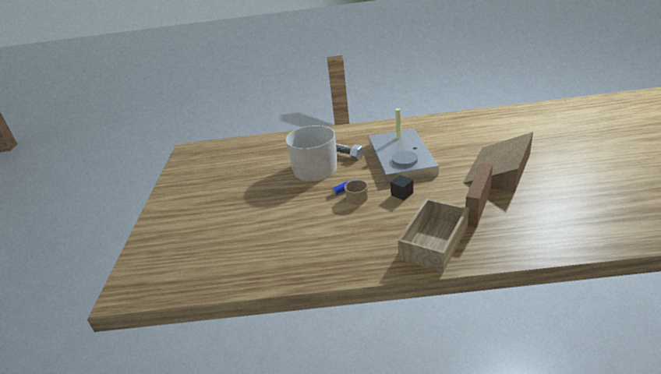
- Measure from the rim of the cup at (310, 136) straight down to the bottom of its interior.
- 0.063 m
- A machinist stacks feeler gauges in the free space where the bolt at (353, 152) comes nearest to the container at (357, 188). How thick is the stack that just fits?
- 0.103 m
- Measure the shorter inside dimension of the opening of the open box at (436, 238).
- 0.058 m
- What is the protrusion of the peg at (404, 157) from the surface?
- 0.007 m
